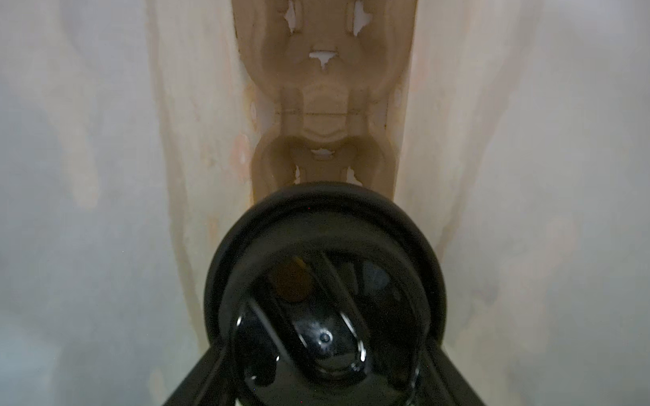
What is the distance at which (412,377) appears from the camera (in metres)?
0.088

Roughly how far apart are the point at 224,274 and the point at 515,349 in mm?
249

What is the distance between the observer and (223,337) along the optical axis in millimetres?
86

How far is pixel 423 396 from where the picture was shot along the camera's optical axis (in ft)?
0.284

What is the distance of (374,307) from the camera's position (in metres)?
0.088

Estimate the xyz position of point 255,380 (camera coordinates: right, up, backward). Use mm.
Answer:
(-22, -53, -87)

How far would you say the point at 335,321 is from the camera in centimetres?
8.8

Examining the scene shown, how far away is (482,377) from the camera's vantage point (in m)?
0.236

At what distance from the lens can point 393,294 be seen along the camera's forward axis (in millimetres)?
87

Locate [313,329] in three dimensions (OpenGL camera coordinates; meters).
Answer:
(-0.004, -0.038, -0.089)

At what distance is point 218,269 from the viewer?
9.3 cm

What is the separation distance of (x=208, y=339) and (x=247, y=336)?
2.1 cm

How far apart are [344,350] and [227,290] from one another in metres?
0.042

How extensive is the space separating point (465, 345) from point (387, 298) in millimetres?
184

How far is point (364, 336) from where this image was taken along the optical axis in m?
0.088

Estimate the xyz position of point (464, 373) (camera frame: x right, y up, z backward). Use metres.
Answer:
(0.118, -0.134, -0.234)

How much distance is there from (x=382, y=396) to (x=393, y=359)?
0.012 meters
